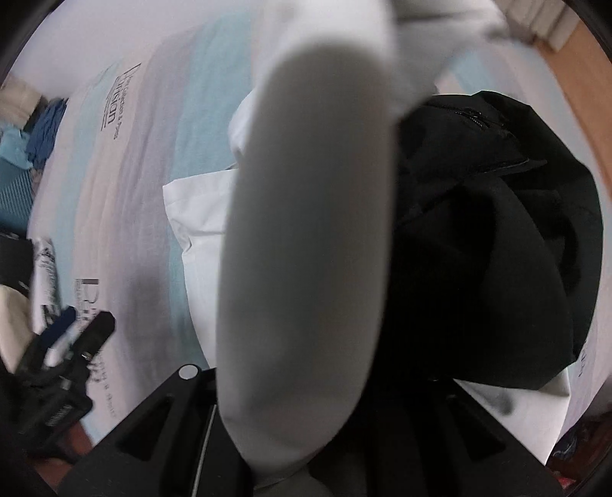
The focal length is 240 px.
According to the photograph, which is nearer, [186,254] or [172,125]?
[186,254]

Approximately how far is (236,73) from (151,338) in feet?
1.621

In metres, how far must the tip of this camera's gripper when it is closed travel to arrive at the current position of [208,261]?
0.192

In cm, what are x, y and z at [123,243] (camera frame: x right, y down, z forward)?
(-31.4, -0.9, 30.1)

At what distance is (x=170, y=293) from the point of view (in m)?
0.278

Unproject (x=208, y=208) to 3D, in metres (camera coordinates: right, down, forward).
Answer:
(-0.138, -0.055, 0.292)

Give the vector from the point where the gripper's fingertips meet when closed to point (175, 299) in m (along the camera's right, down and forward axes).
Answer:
(-0.185, 0.032, 0.146)

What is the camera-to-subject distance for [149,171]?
0.331 m

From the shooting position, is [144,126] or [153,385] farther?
[144,126]

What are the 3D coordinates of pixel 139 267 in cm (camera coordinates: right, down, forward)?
(-26.2, 2.7, 28.8)

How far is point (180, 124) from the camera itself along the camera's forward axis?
0.345 metres

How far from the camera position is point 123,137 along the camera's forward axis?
34.9 centimetres

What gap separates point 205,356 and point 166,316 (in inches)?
3.17

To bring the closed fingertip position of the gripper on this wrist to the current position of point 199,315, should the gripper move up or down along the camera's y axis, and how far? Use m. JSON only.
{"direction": "down", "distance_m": 0.046}

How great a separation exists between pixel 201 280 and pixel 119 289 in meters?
0.176

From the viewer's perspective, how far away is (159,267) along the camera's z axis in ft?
0.943

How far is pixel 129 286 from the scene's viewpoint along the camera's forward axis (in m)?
0.281

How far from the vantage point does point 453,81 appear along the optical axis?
342mm

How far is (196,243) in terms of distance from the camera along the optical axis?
0.282 m

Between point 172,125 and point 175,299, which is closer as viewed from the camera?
point 175,299

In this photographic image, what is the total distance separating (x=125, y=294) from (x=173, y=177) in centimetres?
20.4

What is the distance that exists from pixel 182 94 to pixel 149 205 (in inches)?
9.87

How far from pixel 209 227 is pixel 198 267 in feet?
0.171

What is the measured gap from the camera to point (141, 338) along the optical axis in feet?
0.862
